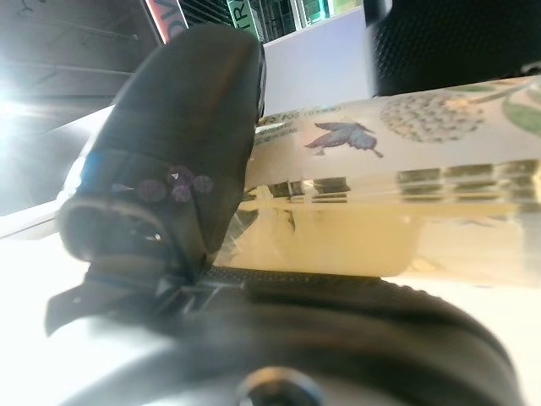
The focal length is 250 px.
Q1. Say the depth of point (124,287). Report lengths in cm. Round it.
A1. About 6 cm from the camera.

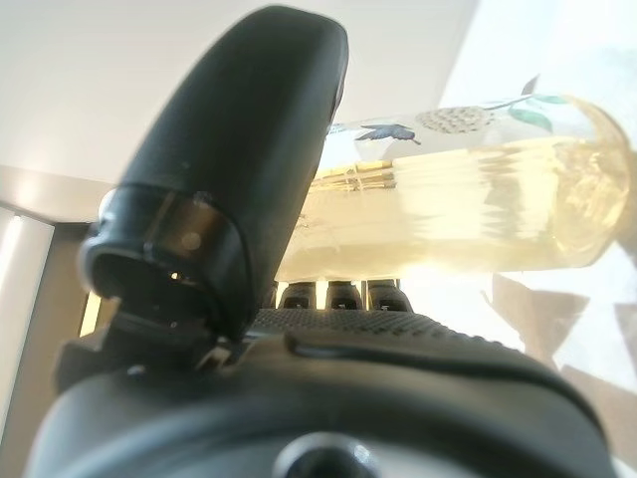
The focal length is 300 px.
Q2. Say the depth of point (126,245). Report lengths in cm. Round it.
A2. About 4 cm from the camera.

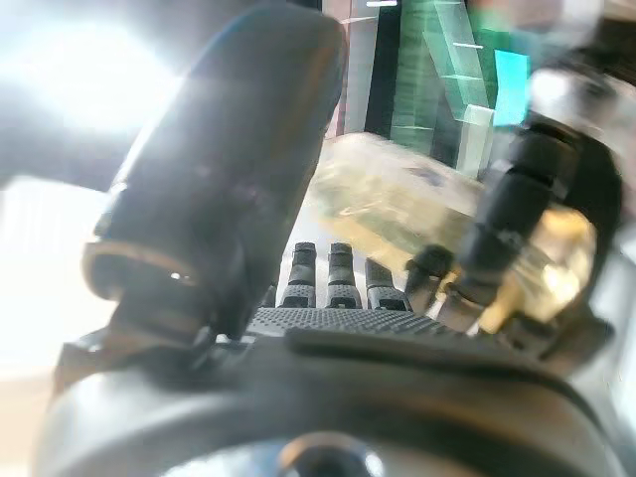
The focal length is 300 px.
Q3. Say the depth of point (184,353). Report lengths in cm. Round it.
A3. About 5 cm from the camera.

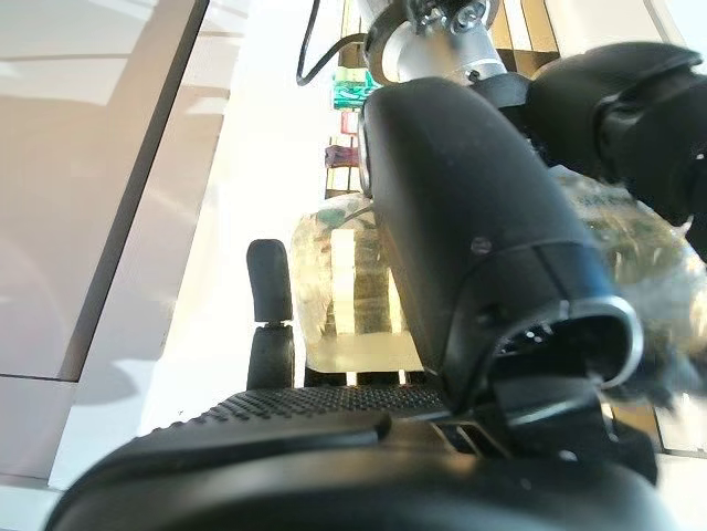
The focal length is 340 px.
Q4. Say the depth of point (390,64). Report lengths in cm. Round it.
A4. About 19 cm from the camera.

